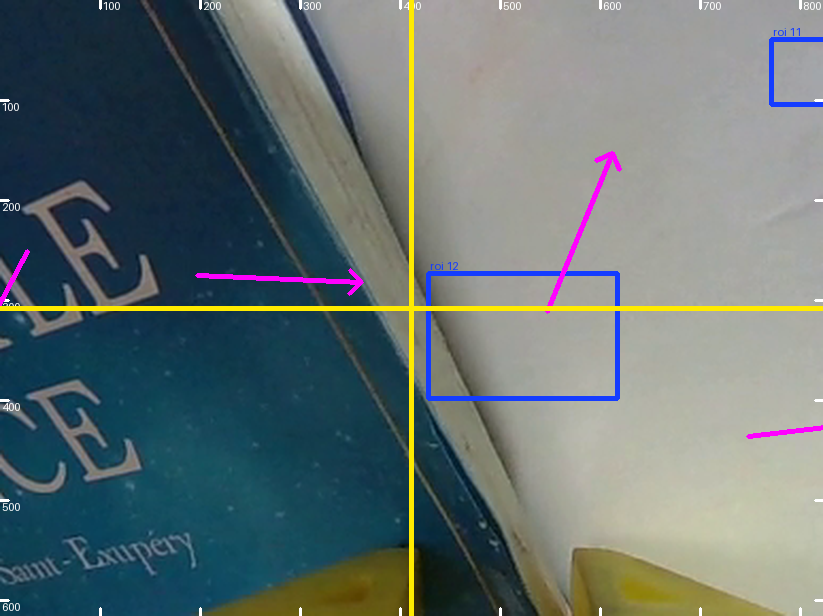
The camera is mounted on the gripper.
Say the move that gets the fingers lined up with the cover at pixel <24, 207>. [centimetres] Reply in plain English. 4.8 cm to the left and 4.2 cm up to line up with the cover at pixel <24, 207>.
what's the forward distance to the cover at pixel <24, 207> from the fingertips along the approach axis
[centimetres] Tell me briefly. Approx. 0.9 cm.
